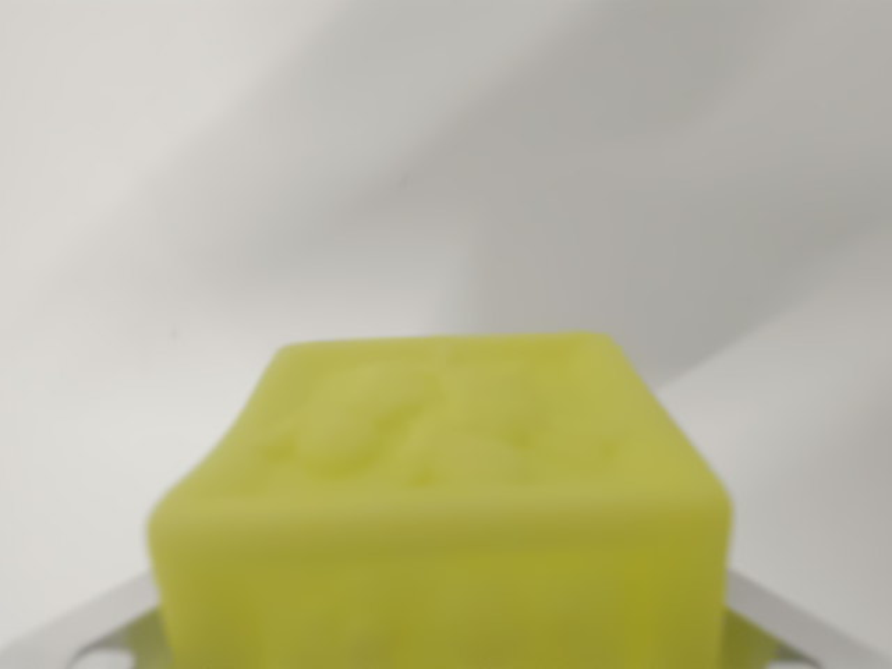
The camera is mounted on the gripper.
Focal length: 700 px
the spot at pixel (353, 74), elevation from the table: 0.0 cm
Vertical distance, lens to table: 17.2 cm
